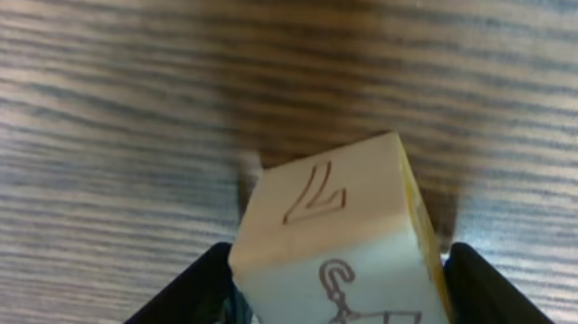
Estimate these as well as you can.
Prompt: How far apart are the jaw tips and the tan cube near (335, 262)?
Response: 2.5 centimeters.

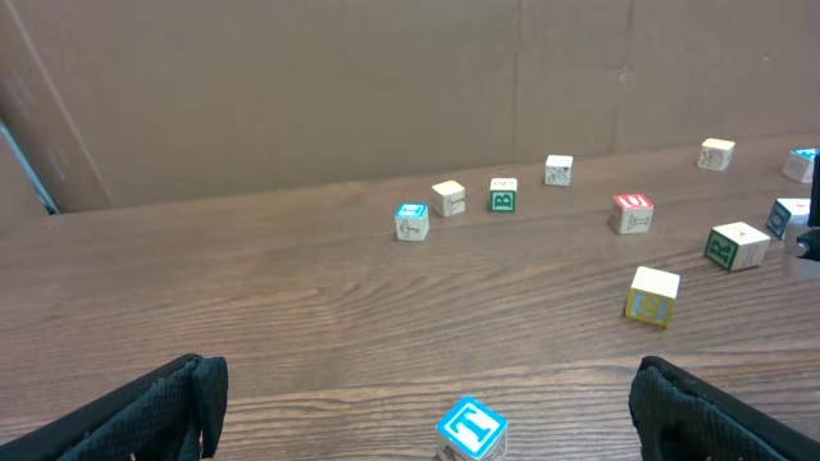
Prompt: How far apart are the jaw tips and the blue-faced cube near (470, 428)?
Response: 15.6 centimeters.

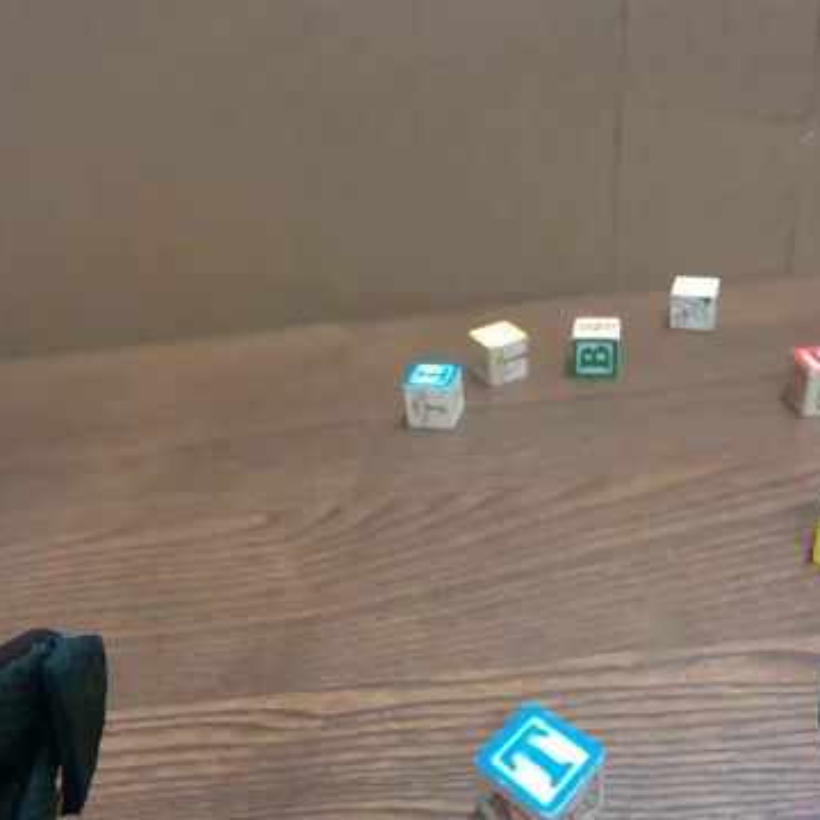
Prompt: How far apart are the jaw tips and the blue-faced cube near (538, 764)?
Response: 15.7 centimeters.

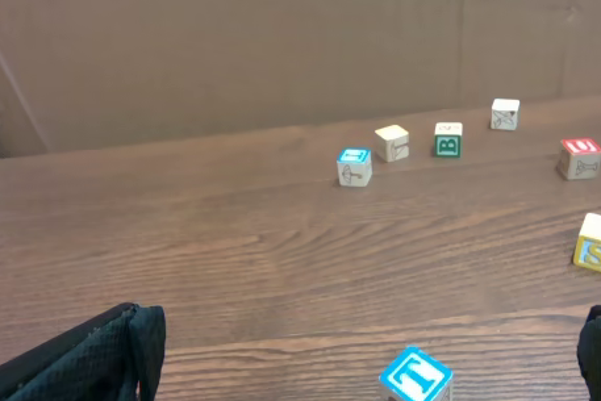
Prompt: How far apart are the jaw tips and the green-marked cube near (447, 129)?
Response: 42.3 centimeters.

